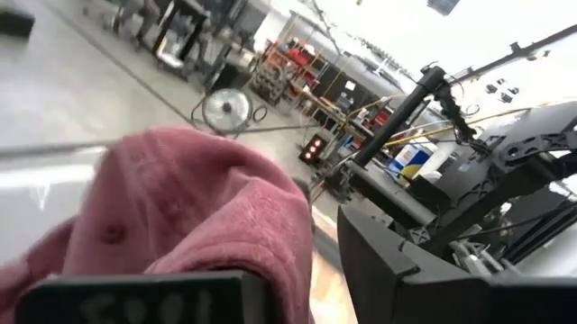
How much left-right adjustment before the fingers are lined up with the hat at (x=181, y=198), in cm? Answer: For the hat at (x=181, y=198): 6.3 cm to the left.
